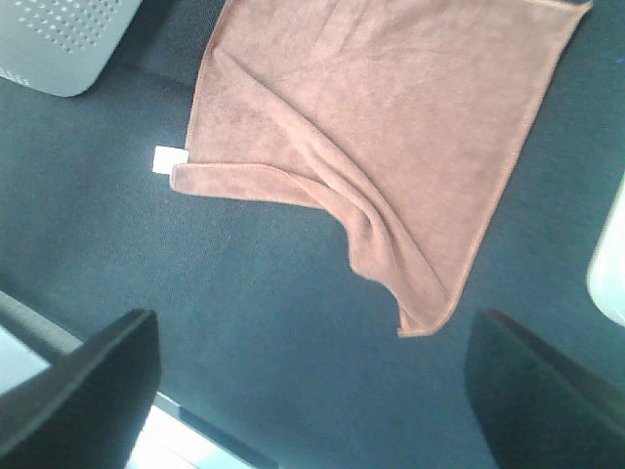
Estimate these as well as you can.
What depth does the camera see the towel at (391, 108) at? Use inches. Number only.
18.4

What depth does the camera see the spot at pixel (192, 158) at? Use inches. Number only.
20.1

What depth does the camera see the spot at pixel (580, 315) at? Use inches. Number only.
15.9

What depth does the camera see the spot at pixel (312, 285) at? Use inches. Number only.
18.1

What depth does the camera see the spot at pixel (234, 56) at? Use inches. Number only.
20.5

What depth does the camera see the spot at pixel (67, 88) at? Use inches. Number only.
20.8

